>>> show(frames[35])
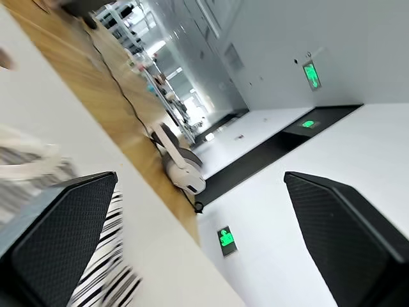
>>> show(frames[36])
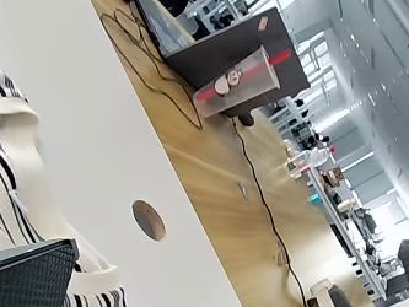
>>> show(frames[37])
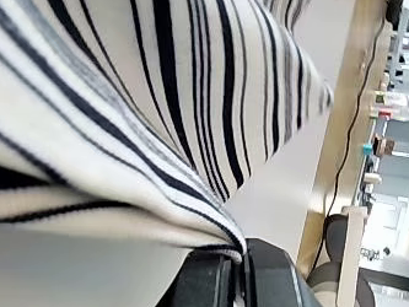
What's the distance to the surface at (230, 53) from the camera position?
11 cm
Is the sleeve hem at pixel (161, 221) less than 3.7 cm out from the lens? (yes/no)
no
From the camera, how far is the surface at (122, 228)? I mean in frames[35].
29 cm
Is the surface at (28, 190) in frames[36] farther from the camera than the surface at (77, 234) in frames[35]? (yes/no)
yes
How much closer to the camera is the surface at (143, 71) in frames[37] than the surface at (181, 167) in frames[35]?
56 cm
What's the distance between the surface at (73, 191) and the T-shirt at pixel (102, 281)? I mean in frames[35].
19 cm
